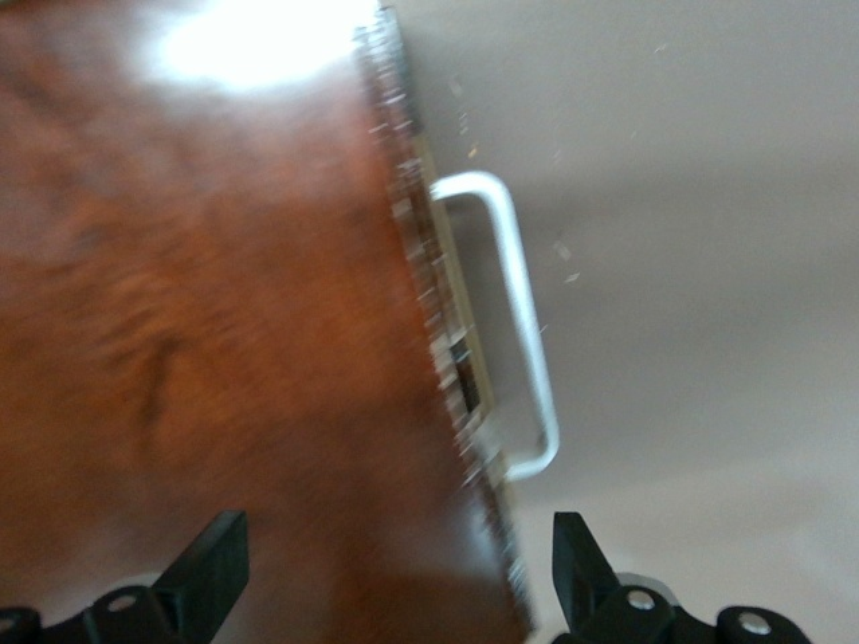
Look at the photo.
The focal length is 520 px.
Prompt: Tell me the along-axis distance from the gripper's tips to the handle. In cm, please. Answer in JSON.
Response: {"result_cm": 26.3}

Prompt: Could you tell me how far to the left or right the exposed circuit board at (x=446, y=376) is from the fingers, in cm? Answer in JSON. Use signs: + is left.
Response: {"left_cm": null}

